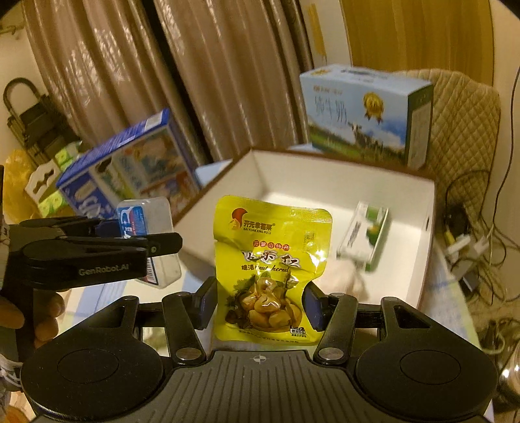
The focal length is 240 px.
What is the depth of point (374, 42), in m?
0.416
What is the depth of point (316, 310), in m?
0.104
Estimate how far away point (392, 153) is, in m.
0.399
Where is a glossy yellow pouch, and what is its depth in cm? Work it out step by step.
Location: (271, 267)
Edges: (261, 344), (274, 204)
Span in pixels = √((274 - 261)² + (344 - 204)²) = 141 px
Actual span ≈ 8.5 cm
Depth = focal length × actual span / span in pixels = 240 × 8.5 / 141 = 14.5 cm
